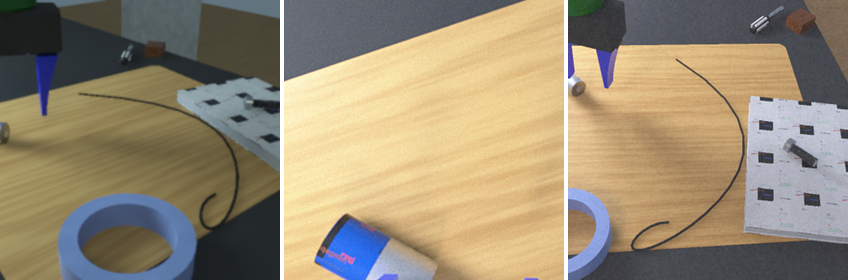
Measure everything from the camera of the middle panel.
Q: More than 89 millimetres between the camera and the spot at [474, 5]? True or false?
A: True
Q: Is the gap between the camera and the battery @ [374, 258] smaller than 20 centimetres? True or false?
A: True
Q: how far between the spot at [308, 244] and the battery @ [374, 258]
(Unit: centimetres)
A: 4.7 centimetres
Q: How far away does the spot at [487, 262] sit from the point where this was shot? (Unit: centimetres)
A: 17.8 centimetres
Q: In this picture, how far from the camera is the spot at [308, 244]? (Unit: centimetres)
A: 19.0 centimetres
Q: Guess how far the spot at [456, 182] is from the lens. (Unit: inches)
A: 7.1 inches
